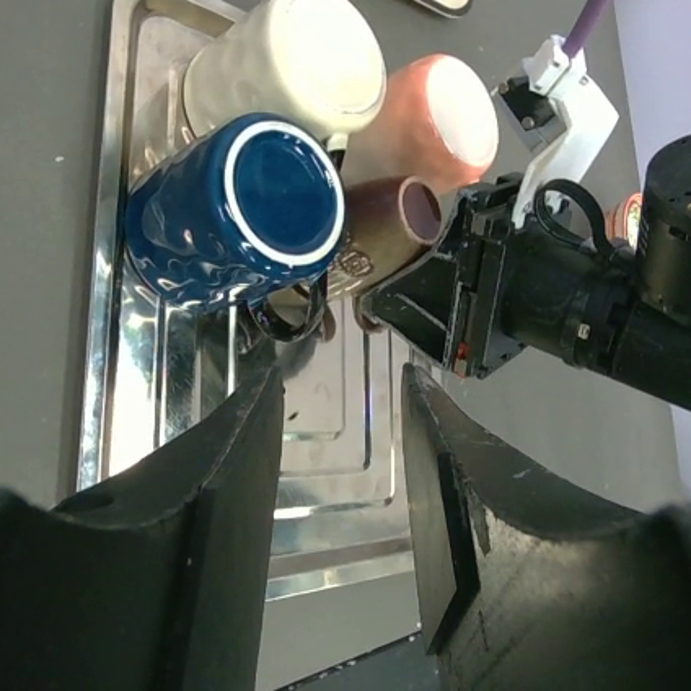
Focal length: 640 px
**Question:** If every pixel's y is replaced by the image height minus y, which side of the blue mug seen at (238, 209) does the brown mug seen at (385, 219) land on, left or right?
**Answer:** right

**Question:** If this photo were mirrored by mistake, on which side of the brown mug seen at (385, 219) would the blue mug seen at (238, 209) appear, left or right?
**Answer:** right

